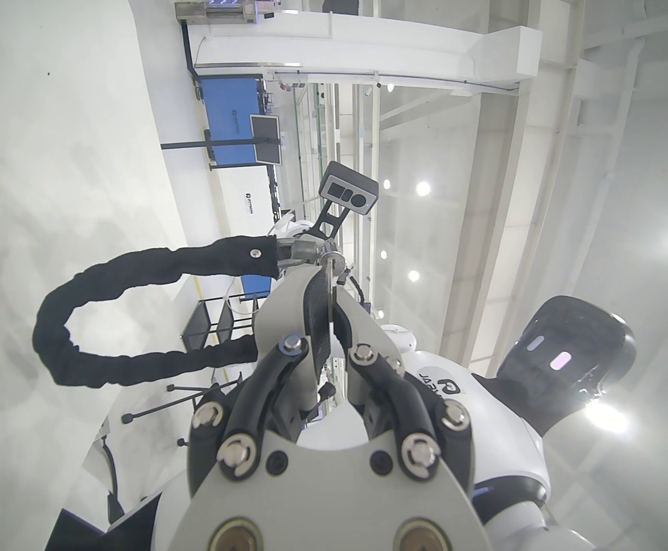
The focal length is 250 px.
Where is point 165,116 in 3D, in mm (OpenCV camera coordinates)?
(-1670, -1734, 2414)

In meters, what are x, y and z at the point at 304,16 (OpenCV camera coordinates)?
(-0.337, -3.653, 3.132)

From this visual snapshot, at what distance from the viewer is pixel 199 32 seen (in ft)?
9.811

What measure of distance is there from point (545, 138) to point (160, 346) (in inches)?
211.88

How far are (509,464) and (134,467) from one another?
1882mm

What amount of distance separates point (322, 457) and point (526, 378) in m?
0.542

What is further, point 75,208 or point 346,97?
point 346,97

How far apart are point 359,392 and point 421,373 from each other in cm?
38.6

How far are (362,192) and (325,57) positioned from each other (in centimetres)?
434.5

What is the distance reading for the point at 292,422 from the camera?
0.292ft

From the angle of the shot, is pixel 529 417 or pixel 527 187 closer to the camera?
pixel 529 417

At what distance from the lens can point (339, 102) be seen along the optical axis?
4809 mm

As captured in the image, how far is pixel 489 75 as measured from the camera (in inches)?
138.15

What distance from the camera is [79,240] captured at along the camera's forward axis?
282 millimetres

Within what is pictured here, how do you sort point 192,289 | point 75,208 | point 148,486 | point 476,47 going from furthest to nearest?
point 476,47
point 192,289
point 148,486
point 75,208

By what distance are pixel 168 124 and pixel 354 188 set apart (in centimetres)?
319.3

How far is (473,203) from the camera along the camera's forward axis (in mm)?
4319

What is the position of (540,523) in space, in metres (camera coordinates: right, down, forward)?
(0.271, 0.303, 0.277)

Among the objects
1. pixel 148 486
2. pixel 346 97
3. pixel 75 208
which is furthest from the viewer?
pixel 346 97

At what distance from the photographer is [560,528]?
0.259m

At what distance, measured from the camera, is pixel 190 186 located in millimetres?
2995

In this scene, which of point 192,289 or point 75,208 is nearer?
point 75,208

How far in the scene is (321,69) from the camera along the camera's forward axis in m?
3.453
